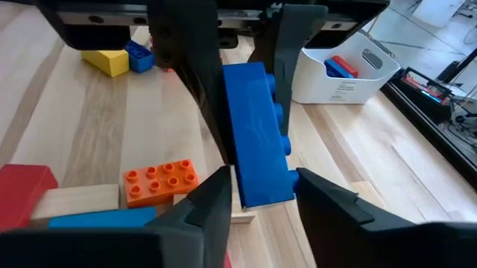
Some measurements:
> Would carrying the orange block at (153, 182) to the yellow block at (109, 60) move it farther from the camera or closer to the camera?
farther
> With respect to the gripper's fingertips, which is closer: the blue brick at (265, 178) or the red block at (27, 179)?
the blue brick
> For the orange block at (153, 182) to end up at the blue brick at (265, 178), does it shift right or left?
right
